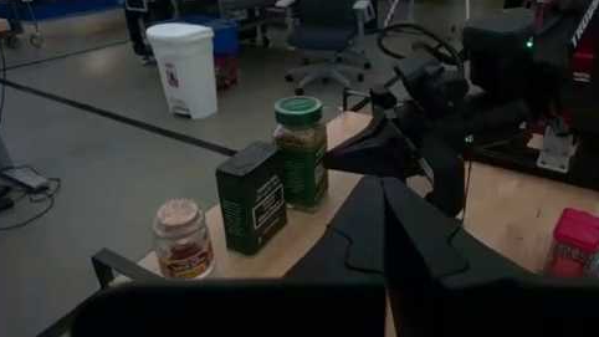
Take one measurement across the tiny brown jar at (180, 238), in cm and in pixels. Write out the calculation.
Real size ~ 4.1 cm
Edge pixels: (155, 240), (211, 237)
Apparent size = sqrt((211 - 155)**2 + (240 - 237)**2) = 56 px
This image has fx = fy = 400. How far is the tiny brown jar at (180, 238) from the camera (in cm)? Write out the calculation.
Distance from the camera = focal length * real size / apparent size = 400 * 4.1 / 56 = 29.3 cm
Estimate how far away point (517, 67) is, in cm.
36.5
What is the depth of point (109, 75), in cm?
369.0
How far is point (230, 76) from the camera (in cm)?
337.2
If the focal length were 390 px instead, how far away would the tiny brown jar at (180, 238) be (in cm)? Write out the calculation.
Distance from the camera = focal length * real size / apparent size = 390 * 4.1 / 56 = 28.6 cm
